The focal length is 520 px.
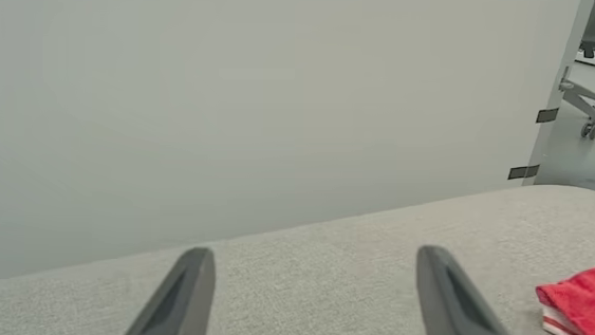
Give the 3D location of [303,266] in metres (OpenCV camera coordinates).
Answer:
(0.005, 0.073, 0.373)

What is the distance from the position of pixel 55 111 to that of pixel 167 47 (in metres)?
0.13

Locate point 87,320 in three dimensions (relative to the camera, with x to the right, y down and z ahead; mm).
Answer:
(-123, 89, 293)

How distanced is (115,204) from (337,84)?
0.30 metres

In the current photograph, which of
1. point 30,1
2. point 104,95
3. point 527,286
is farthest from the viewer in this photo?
point 104,95

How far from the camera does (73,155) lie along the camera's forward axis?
1.786ft

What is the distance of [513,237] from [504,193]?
137mm

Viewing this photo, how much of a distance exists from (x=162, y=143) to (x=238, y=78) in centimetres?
11.1

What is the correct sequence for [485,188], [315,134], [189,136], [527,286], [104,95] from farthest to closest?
[485,188] → [315,134] → [189,136] → [104,95] → [527,286]

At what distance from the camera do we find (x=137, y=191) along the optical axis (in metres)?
0.59

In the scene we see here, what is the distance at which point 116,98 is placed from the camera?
1.780 ft

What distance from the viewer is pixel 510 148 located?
82.2cm

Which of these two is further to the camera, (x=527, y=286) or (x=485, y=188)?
(x=485, y=188)

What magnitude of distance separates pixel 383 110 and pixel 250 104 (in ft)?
0.60

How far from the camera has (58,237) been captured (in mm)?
566

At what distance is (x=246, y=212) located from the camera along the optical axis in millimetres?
655

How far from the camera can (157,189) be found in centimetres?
59.6

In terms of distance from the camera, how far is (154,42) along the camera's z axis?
21.21 inches

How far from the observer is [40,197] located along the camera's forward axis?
545 millimetres

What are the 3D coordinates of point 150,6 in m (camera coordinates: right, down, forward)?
(-0.143, -0.156, 0.525)

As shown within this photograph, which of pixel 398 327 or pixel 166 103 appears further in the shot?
pixel 166 103

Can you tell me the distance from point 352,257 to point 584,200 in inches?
13.03

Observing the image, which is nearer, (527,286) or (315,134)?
(527,286)
